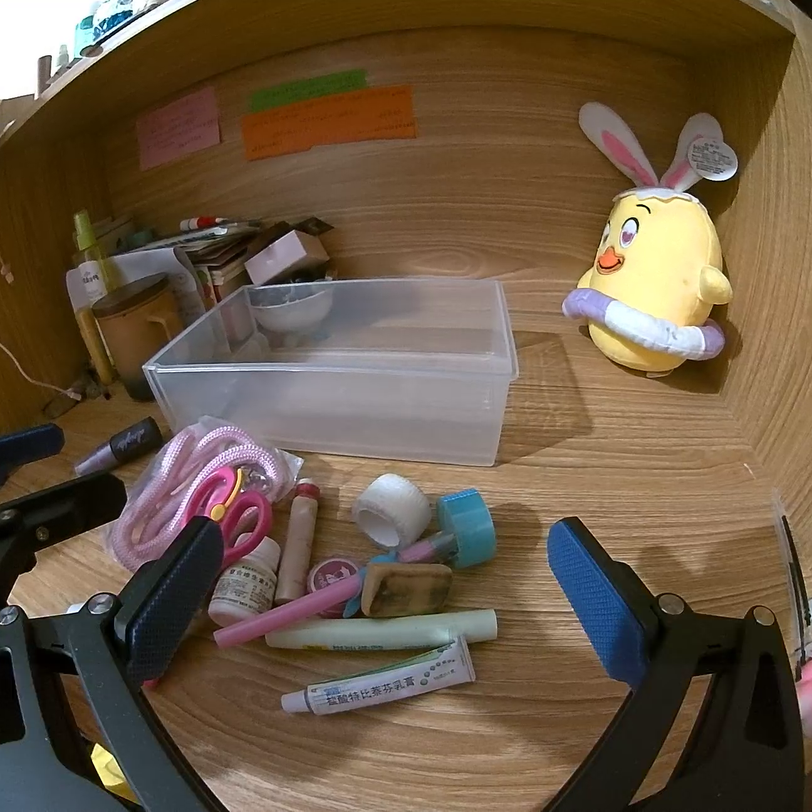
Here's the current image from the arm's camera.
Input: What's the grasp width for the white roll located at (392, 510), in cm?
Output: 3.5 cm
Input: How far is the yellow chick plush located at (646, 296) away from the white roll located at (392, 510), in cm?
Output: 25.8 cm
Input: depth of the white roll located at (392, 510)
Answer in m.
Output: 0.182 m
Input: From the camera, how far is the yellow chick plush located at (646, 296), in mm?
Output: 247 mm
